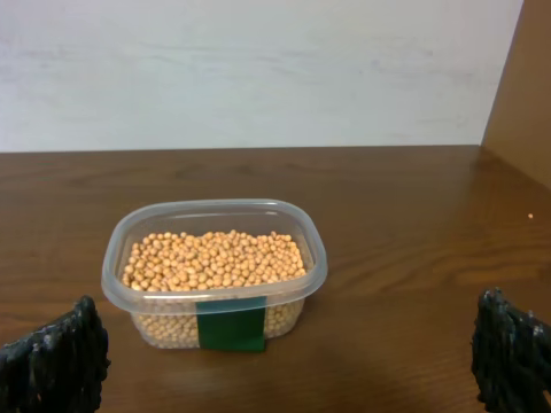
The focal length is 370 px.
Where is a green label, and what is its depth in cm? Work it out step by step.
Position in the image: (231, 328)
Endpoints: (198, 324), (263, 324)
Size in the image = 263 − 198 = 65 px
Physical size ≈ 4.5 cm
Depth = focal length × physical size / size in the image = 370 × 4.5 / 65 = 25.6 cm
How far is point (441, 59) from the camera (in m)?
0.602
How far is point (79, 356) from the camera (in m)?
0.082
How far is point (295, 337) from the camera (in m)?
0.295
